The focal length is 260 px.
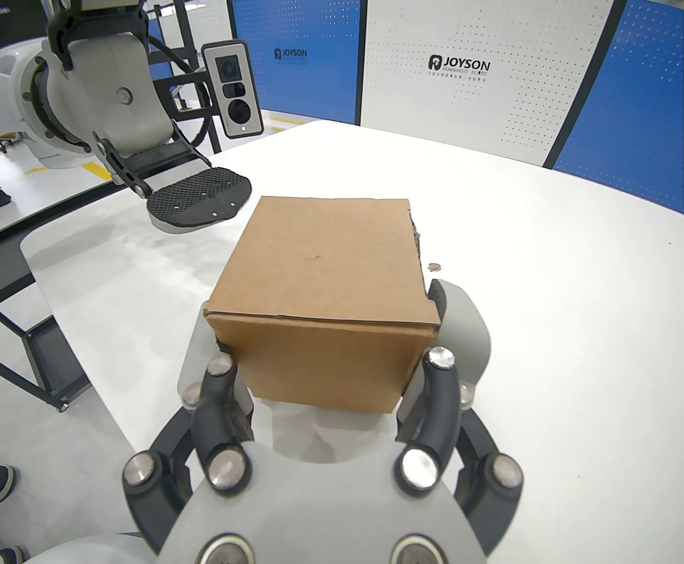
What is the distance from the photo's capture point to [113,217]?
0.949 ft

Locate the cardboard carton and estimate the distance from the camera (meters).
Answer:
(321, 288), 0.095 meters

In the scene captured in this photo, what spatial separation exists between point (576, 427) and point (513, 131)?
206.2 centimetres

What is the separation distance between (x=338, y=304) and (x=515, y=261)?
0.781ft

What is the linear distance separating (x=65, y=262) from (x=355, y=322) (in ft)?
0.999

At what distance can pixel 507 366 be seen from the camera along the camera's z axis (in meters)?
0.170

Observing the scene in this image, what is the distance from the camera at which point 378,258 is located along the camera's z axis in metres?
0.106

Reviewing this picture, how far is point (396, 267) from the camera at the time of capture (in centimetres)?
10.2

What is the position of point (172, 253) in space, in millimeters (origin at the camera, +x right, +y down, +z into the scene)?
(-158, -25, 248)

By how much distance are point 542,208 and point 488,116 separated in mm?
1760

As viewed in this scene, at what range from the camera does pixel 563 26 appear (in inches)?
42.08

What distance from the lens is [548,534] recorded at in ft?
0.356

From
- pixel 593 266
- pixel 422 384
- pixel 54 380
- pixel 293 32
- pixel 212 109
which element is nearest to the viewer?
pixel 422 384

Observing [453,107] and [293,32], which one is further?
[293,32]

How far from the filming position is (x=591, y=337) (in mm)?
183

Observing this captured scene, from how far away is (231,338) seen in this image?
0.315ft

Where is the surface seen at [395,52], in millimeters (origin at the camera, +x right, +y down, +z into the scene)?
(398, -1486, 1574)

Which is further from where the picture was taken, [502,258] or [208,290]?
[502,258]
